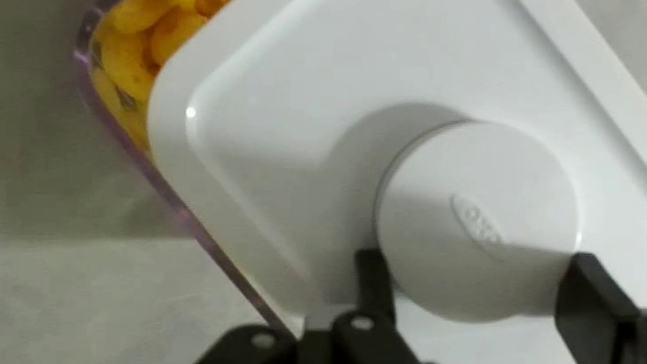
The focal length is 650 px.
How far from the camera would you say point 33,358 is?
0.337m

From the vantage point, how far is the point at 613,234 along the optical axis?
6.72 inches

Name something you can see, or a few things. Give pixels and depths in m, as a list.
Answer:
- button [477, 206]: 0.160 m

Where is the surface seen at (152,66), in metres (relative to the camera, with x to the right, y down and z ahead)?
(-0.072, -0.049, 0.284)

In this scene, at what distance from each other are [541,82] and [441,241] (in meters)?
0.048

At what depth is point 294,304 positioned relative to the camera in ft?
0.572

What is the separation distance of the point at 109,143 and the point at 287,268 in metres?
0.181

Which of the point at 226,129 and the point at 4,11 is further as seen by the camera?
the point at 4,11

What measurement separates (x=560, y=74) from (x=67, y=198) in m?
0.244

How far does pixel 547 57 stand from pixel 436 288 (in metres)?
0.065

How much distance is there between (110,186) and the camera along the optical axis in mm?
328

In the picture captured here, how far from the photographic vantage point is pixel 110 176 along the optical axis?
327 mm

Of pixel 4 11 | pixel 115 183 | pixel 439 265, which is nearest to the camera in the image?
pixel 439 265

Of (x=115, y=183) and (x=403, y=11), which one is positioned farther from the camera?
(x=115, y=183)

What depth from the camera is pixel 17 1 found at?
295mm

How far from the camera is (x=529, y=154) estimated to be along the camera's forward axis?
0.158 meters

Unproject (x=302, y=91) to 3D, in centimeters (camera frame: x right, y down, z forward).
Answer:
(-0.5, -2.3, 16.4)

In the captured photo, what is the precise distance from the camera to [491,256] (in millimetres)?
161
